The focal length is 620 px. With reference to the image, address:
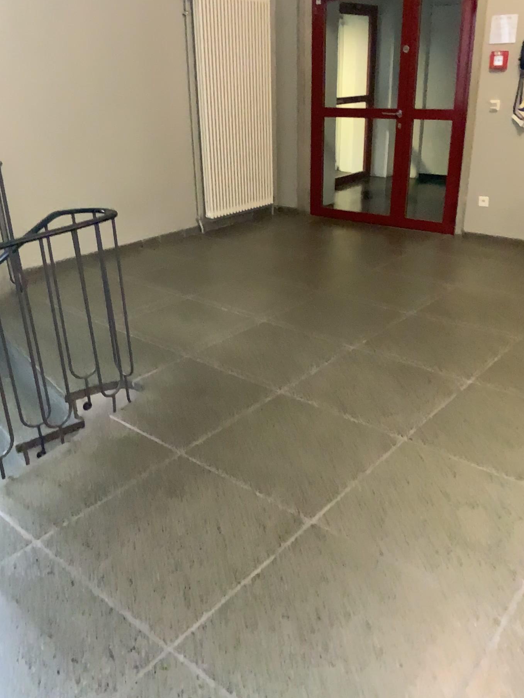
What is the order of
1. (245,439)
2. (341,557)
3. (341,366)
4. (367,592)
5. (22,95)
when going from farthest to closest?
(22,95) > (341,366) > (245,439) > (341,557) > (367,592)

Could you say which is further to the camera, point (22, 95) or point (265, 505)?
point (22, 95)

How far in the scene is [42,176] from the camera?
479cm

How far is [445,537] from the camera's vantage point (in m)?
2.10

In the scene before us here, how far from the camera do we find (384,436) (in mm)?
2685

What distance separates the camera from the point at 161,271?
16.2 feet

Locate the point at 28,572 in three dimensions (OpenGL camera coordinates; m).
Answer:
(-0.76, -0.73, -2.02)

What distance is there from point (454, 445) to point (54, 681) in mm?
1735

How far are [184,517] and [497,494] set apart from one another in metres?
1.16

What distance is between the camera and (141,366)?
3350 mm

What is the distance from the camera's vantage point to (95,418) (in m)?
2.84

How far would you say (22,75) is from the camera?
14.8 feet

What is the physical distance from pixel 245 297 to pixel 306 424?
173 cm

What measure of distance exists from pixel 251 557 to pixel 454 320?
2.36 meters

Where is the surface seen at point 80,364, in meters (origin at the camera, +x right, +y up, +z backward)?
(-0.98, -0.08, -3.33)

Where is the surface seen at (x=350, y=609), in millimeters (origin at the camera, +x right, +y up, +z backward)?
(260, -775, -1838)

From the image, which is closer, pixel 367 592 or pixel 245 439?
pixel 367 592

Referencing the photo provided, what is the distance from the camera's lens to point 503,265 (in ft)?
16.2

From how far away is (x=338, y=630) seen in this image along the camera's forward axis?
1774 millimetres

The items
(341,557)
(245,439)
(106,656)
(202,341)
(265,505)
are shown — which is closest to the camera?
(106,656)

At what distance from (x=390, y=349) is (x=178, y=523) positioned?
5.70 feet

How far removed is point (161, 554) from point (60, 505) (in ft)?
1.63

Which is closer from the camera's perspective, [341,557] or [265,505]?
[341,557]
